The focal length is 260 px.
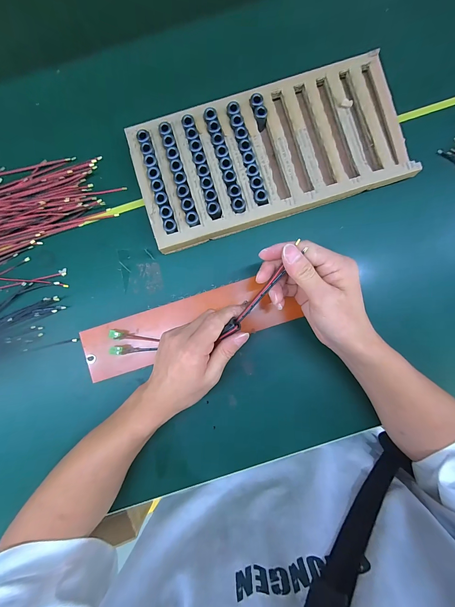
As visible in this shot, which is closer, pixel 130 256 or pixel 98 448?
pixel 98 448

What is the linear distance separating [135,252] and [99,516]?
340mm

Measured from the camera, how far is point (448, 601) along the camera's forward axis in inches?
6.32

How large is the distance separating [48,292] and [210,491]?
1.138ft

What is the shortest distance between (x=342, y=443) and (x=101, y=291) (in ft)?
1.317

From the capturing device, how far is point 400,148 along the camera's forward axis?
0.353 meters

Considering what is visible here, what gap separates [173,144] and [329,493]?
1.475 feet

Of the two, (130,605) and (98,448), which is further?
(98,448)

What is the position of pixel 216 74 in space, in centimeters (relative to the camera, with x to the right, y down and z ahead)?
(-1.7, -37.2, 42.2)

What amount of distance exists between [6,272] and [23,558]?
0.341 metres

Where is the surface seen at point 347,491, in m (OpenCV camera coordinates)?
(0.128, 0.200, 0.276)

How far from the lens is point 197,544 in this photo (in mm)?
249

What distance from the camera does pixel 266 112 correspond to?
0.341 m

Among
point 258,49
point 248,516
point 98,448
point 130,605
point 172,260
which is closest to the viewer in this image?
point 130,605

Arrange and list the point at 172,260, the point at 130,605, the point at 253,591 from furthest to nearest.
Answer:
1. the point at 172,260
2. the point at 130,605
3. the point at 253,591

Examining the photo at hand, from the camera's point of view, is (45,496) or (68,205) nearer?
(45,496)

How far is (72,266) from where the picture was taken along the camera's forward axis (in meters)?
0.372

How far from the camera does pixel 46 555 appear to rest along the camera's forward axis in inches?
10.62

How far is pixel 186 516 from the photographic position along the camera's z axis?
29.9cm

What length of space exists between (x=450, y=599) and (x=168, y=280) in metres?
0.370

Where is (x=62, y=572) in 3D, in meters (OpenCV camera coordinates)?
(-0.161, 0.262, 0.253)

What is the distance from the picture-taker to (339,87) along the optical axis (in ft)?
1.140

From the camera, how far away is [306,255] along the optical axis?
263 millimetres
